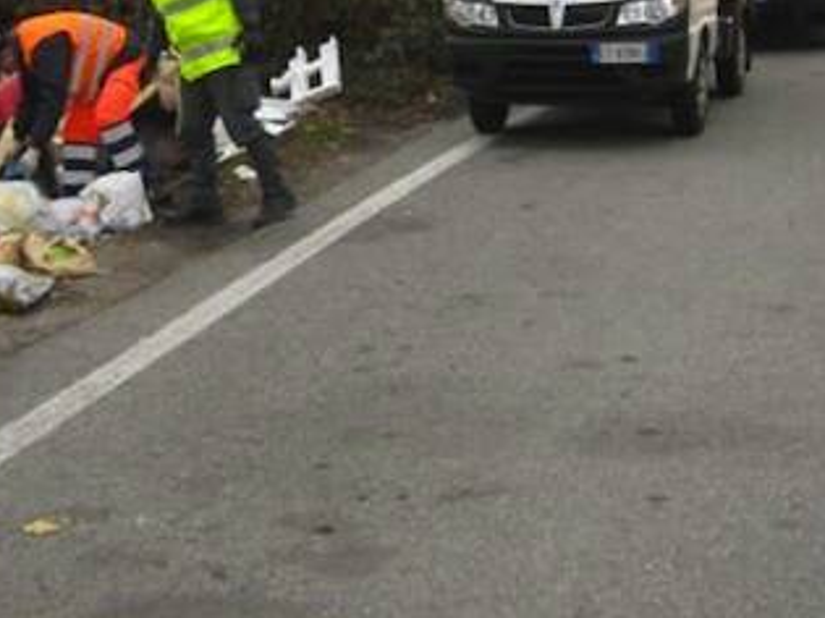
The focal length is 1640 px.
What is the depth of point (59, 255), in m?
7.816
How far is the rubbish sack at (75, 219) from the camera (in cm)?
871.9
